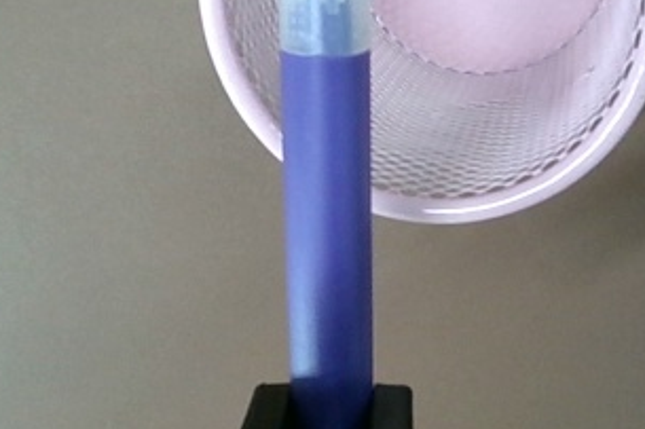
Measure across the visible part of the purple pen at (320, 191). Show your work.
Actual span ≈ 1.5 cm
Edge pixels: (283, 191), (370, 191)
Span in pixels = 370 - 283 = 87 px
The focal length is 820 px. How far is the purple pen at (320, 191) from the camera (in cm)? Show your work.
Distance from the camera = focal length × actual span / span in pixels = 820 × 1.5 / 87 = 14.1 cm
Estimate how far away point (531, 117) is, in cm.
20.1
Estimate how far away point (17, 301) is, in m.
0.331
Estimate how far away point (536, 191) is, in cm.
16.3
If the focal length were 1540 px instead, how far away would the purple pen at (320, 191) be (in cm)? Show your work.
Distance from the camera = focal length × actual span / span in pixels = 1540 × 1.5 / 87 = 26.6 cm
